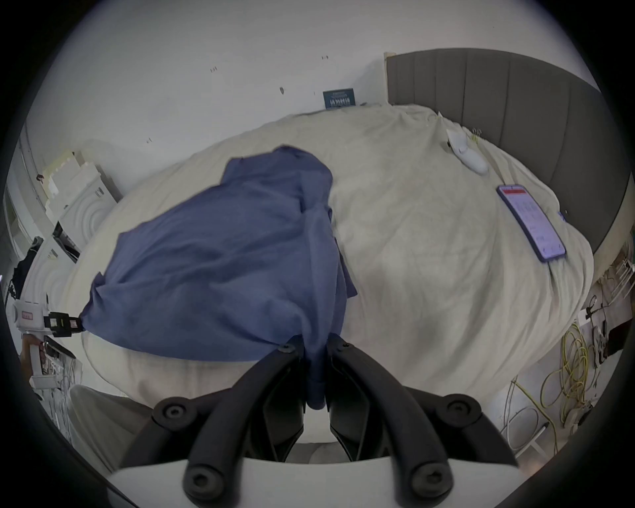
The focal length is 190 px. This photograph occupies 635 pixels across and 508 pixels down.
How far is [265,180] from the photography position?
30.3 cm

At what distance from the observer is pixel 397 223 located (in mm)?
221

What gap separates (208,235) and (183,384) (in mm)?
212

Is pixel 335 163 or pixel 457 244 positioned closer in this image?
pixel 457 244

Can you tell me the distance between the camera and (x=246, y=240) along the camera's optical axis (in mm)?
232

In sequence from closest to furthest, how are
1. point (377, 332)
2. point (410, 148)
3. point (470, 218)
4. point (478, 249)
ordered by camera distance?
point (377, 332), point (478, 249), point (470, 218), point (410, 148)

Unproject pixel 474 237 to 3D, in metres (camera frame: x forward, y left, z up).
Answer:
(0.184, -0.198, 0.022)

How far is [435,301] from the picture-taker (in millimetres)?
156

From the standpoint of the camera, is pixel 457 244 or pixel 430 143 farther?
pixel 430 143

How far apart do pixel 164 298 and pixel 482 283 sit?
15.54 inches

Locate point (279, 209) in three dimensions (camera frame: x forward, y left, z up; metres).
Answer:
(0.254, 0.053, 0.063)

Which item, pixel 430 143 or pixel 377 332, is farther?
pixel 430 143

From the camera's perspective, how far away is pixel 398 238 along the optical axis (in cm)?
20.7

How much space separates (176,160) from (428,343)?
1546 millimetres

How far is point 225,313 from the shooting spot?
0.587 ft

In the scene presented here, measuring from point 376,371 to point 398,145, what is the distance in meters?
0.434

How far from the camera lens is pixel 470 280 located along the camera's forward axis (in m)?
0.156

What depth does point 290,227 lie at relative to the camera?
0.229 meters

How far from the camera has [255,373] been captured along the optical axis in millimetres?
64

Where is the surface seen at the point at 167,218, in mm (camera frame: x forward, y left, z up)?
(331, 340, 82)

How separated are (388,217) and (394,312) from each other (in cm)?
12.6

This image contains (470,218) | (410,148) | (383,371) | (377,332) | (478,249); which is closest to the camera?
(383,371)

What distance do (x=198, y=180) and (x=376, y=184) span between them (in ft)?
1.610
